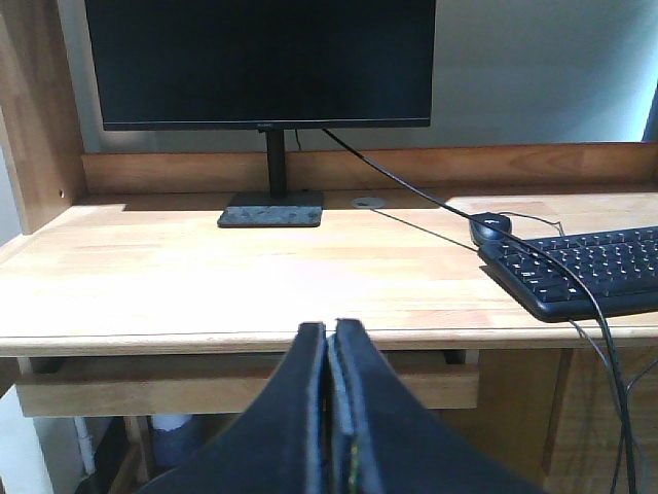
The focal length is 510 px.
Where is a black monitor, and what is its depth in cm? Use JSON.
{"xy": [258, 62], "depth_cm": 80.3}
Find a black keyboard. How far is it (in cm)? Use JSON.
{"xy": [586, 271], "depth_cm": 61.4}
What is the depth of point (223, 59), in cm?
80.1
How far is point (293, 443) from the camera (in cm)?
7.0
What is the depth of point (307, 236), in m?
0.807
